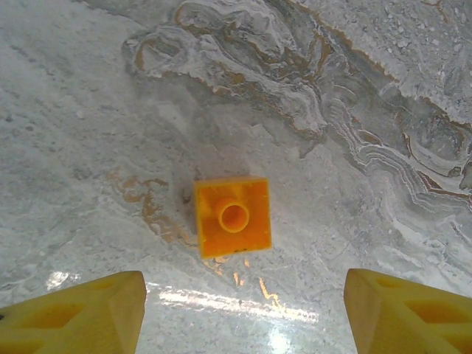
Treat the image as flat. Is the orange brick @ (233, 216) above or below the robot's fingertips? above
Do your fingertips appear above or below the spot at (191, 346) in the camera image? above
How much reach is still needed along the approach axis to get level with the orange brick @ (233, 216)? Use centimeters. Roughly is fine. 4 cm
